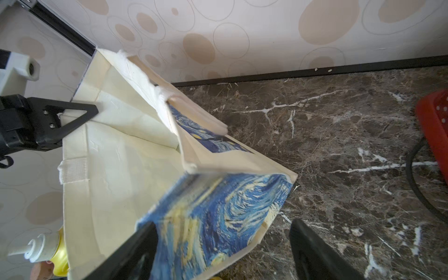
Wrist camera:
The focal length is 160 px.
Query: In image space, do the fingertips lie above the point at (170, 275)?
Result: Yes.
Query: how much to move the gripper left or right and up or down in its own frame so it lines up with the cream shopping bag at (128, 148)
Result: The sideways and vertical offset from the gripper's axis to the cream shopping bag at (128, 148) is 17.9 centimetres to the left and 5.7 centimetres down.
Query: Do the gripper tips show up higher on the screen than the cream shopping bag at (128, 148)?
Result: No.
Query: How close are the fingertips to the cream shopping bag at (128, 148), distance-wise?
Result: The fingertips are 26.7 centimetres from the cream shopping bag at (128, 148).
